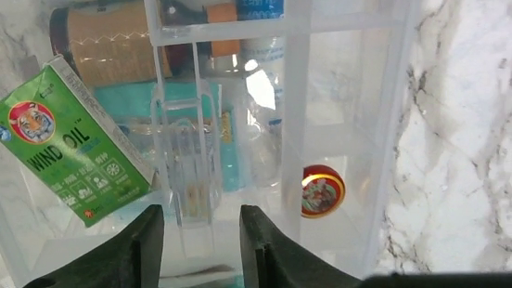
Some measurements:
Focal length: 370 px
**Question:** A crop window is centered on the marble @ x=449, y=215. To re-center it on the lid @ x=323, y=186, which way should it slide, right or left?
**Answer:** Left.

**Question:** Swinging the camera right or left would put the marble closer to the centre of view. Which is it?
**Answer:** Right.

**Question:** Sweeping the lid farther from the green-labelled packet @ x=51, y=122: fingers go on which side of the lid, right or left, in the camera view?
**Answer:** Left.

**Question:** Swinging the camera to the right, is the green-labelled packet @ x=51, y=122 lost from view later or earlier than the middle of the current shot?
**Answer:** Earlier.

